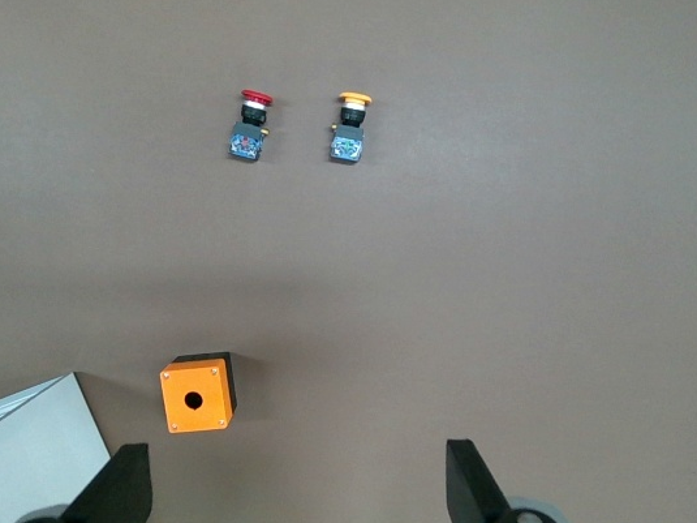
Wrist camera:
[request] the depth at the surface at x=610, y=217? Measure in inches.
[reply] Somewhere near 25.0in.
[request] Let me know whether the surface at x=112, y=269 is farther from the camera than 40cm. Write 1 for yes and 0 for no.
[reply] 1
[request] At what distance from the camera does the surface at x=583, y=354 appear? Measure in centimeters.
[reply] Close to 65.6cm.
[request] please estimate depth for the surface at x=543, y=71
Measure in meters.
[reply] The surface at x=543, y=71 sits about 0.611m away.
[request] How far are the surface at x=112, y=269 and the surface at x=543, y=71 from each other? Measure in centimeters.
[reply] The distance is about 58.5cm.
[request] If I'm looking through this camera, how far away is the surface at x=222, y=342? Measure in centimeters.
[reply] Close to 64.6cm.
